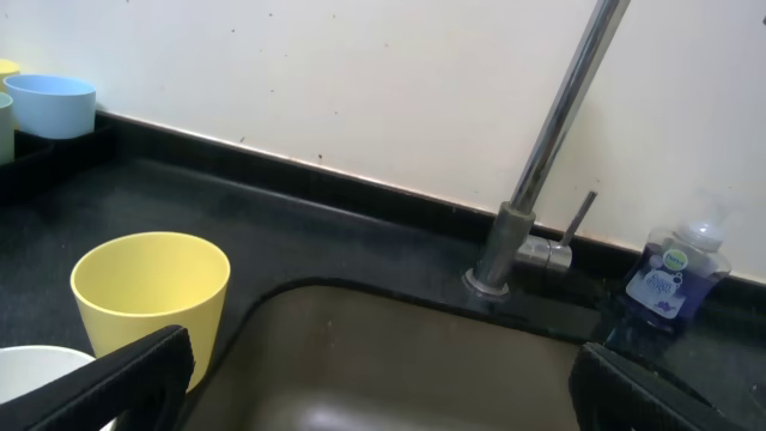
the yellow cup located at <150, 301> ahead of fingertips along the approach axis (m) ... 0.132
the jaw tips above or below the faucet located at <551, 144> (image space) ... below
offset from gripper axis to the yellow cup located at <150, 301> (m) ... 0.161 left, 0.102 down
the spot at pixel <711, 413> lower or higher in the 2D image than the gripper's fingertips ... lower
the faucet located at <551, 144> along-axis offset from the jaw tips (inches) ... 10.9
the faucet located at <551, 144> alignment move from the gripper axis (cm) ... 15.0 right, 3.5 down
